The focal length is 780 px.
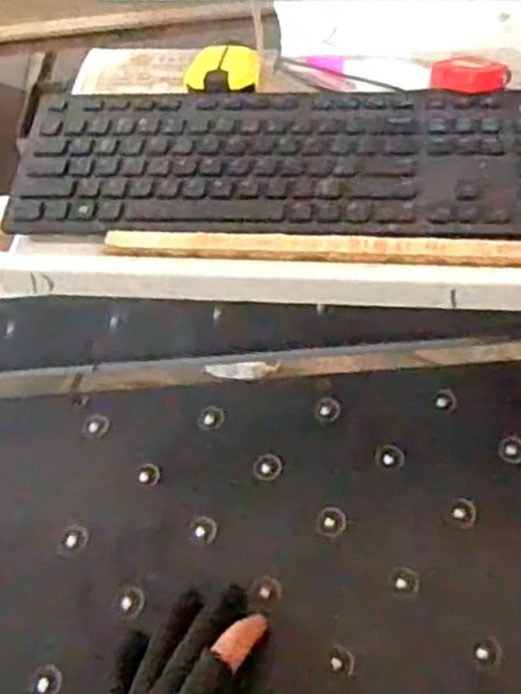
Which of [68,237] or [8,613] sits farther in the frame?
[8,613]

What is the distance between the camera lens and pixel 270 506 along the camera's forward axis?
0.631m

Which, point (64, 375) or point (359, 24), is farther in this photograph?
point (64, 375)

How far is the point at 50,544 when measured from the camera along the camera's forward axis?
25.23 inches

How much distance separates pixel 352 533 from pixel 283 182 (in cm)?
27.0

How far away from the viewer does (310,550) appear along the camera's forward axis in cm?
60.4

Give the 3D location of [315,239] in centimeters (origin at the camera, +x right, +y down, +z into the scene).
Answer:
(3.8, -7.4, 51.7)

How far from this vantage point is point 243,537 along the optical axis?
24.27 inches

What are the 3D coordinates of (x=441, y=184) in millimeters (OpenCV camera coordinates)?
(126, -114, 519)

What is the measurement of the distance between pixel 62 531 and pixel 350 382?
10.15 inches

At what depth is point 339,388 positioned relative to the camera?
68.3 centimetres

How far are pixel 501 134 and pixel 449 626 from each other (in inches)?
13.64

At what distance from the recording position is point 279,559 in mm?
602

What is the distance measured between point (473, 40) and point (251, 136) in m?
0.199

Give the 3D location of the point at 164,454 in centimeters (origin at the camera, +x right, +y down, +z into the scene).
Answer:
(-7.5, 8.4, 67.0)

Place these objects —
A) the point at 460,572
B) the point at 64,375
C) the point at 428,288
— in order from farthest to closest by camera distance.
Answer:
1. the point at 64,375
2. the point at 460,572
3. the point at 428,288

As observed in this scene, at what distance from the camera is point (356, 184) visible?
1.733ft

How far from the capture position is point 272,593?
58.7 centimetres

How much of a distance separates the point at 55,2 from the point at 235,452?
4.643 feet

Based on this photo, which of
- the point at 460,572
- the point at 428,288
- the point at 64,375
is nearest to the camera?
the point at 428,288

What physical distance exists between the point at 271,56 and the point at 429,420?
0.330 m

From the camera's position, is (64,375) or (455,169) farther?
(64,375)

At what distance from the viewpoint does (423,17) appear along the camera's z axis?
1.919ft
